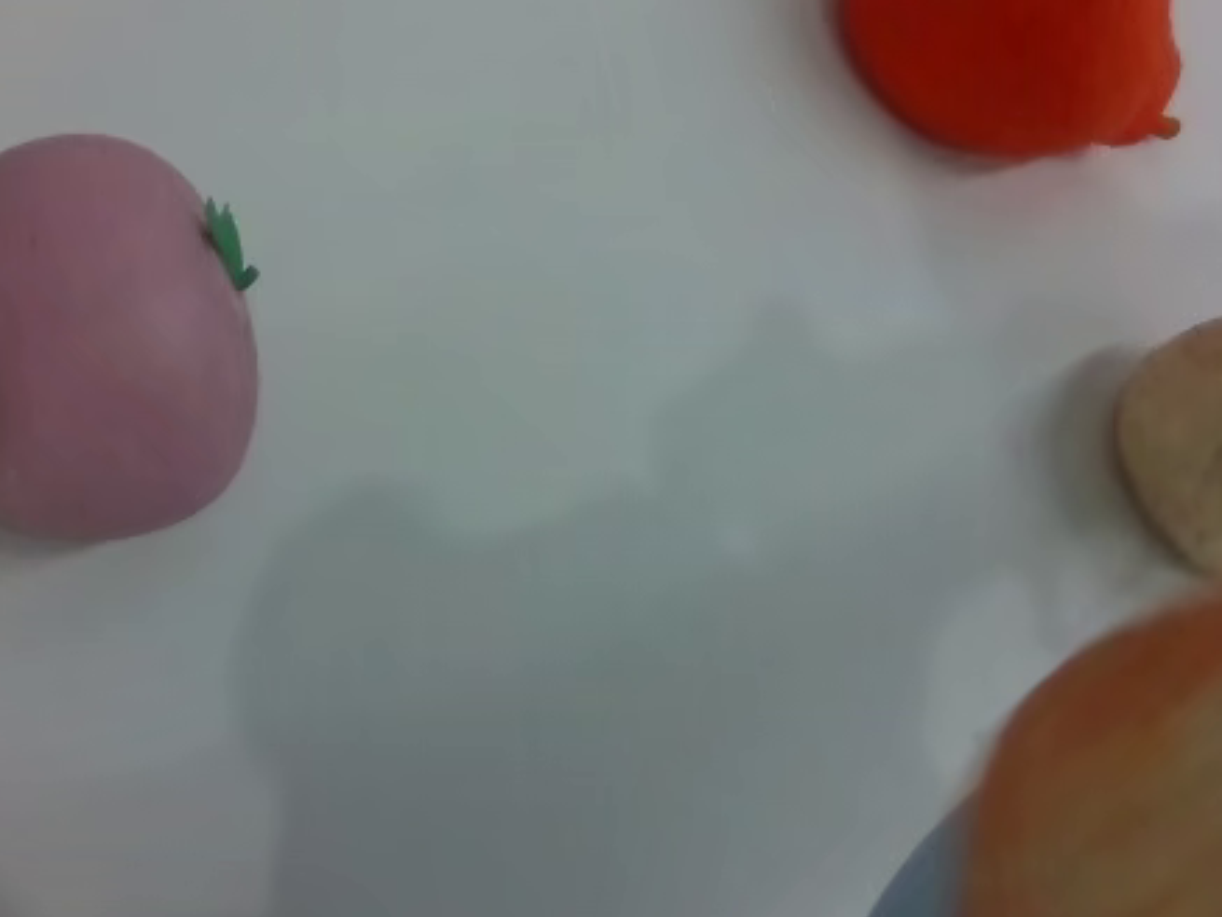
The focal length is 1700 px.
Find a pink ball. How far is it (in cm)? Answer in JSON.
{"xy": [65, 339], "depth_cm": 24.0}
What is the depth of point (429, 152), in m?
0.341
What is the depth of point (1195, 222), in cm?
43.3
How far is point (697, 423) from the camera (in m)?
0.342
